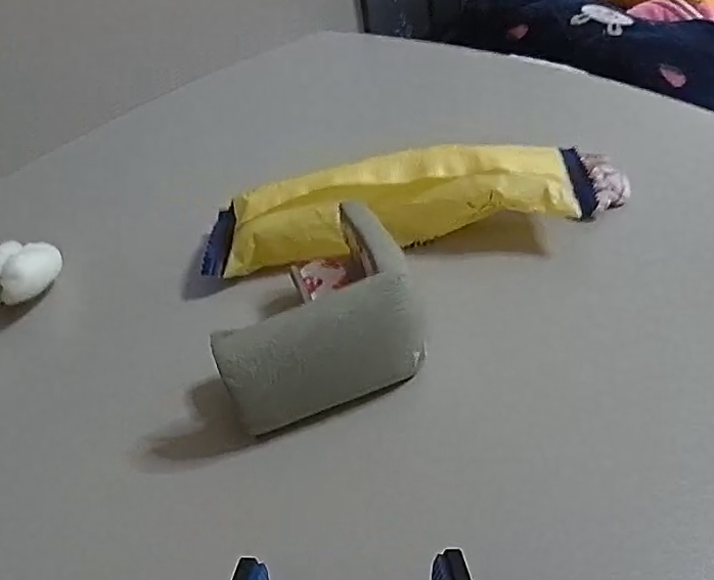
Tell me which of pixel (443,521) and the large grey rounded desk at (606,385) sits nearer to the lens. Answer in JSON. Answer: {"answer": "pixel (443,521)"}
Distance of pixel (249,136) from camera < 74 centimetres? Answer in JSON. Answer: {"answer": true}
quick q: pixel (248,435) under 10 centimetres from the cam? Answer in JSON. Answer: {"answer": false}
Looking at this photo, what's the depth of pixel (329,425)? In centimetres, please. Answer in JSON. Answer: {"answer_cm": 17.0}
Which one is more distant from the lens: pixel (623,226) or pixel (693,338)? Answer in JSON. Answer: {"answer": "pixel (623,226)"}
What's the spatial distance between pixel (205,263) and the large grey rounded desk at (606,385)? In centimetres, please. Answer in JSON. Answer: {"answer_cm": 14.8}
Let me know the depth of pixel (205,263). In centimetres, please. Answer in JSON. Answer: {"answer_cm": 23.2}
